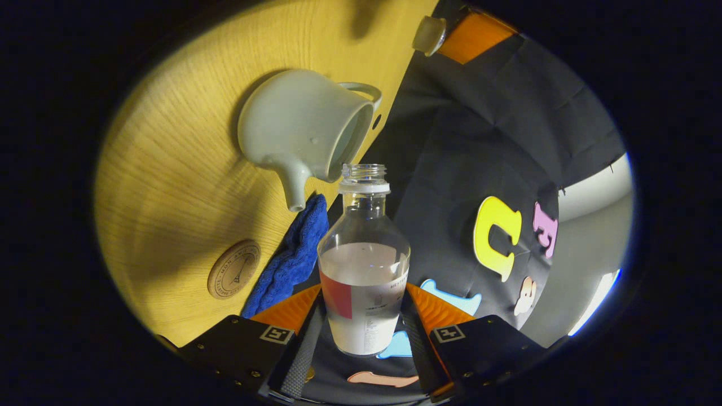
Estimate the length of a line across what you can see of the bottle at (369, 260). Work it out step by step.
Actual size ~ 5.2 cm
Endpoints: (318, 260), (408, 260)
Size in pixels = 408 - 318 = 90 px
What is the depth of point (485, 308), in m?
0.466
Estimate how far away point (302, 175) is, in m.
0.078
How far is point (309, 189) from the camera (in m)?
0.289
